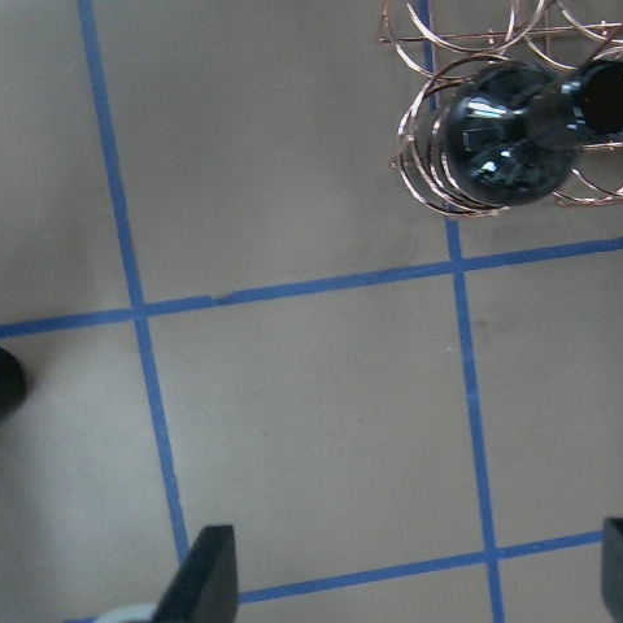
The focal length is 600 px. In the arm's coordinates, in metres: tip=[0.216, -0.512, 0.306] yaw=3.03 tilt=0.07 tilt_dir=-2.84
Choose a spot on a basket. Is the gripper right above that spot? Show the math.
Basket: pixel (523, 27)
Where the gripper would land: (361, 361)
Gap right in the image ~ 0.124 m
Gap up in the image ~ 0.247 m
Image right, in the arm's axes = (cos(yaw), sin(yaw)) = (cos(3.03), sin(3.03)) = (-0.994, 0.111)
Image up, in the arm's axes = (-sin(yaw), cos(yaw)) = (-0.111, -0.994)
Move = gap right * image right + gap up * image up = 0.124 * (-0.994, 0.111) + 0.247 * (-0.111, -0.994) = (-0.151, -0.232) m
Goal = tip + move = (0.216, -0.512) + (-0.151, -0.232) = (0.065, -0.744) m
Distance to move = sqrt((-0.151)**2 + (-0.232)**2) = 0.277 m
Lined up (within 0.02 m)? 0.277 >= 0.02, so no
